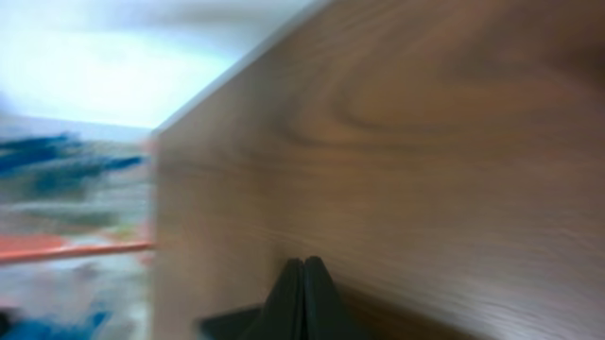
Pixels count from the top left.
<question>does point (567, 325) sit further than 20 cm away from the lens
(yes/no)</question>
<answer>no</answer>
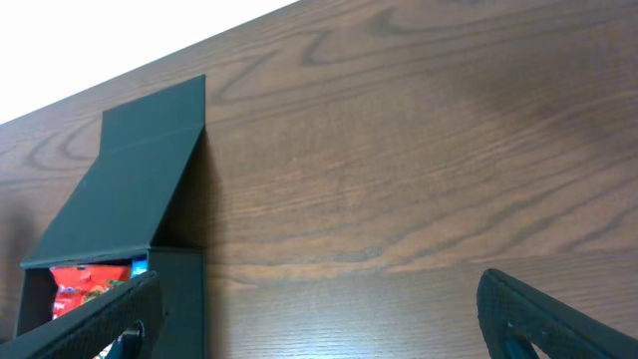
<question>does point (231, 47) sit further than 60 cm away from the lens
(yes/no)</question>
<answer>no</answer>
